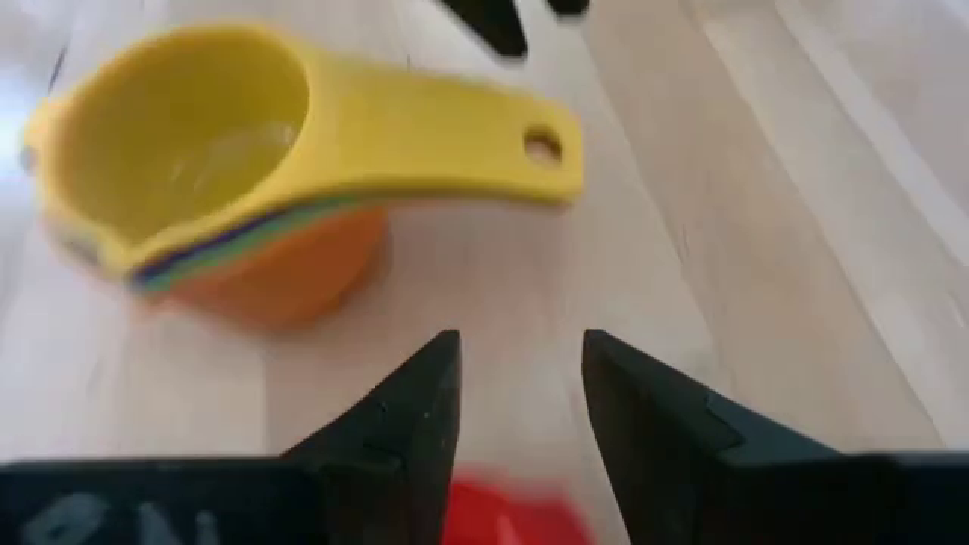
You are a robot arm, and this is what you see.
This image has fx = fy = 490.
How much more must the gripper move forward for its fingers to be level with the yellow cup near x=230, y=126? Around 2.2 in
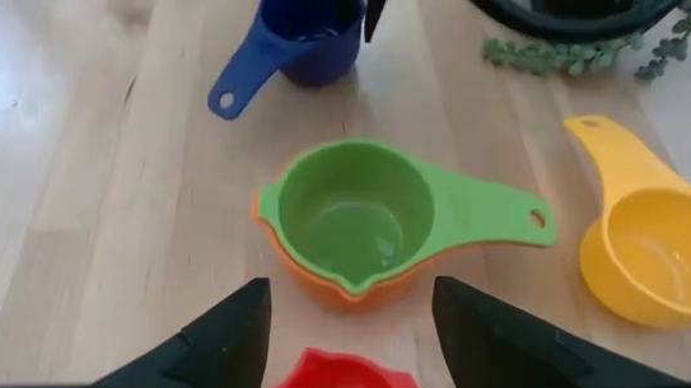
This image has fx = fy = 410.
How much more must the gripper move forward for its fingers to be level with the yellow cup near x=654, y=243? Around 4.8 in
